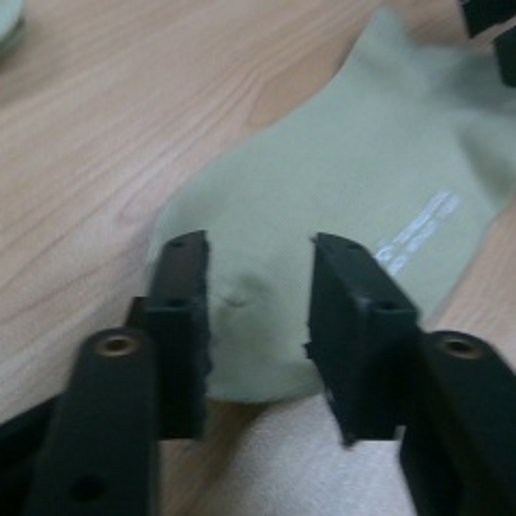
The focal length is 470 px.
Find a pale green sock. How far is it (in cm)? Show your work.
Position in the image: (392, 166)
Opposite edges: (270, 126), (433, 309)
Apparent size = √((433 - 270)² + (309 - 126)²) = 245 px
Physical size ≈ 7.8 cm
Depth = focal length · physical size / apparent size = 470 · 7.8 / 245 = 15.0 cm
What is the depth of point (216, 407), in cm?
11.2
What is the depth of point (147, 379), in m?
0.063
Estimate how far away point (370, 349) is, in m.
0.073
